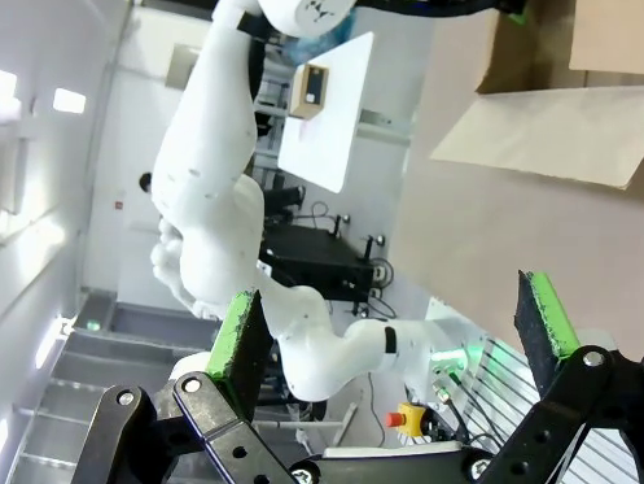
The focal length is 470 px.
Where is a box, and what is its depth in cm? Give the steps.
Position in the image: (311, 77)
Endpoints: (304, 118), (313, 65)
Apparent span = √((313 - 304)² + (118 - 65)²) = 54 px
True span ≈ 24.2 cm
Distance from the camera = focal length · true span / apparent span = 470 · 24.2 / 54 = 210.6 cm
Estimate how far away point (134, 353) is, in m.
4.339
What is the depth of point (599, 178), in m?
0.375
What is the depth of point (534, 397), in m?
0.754
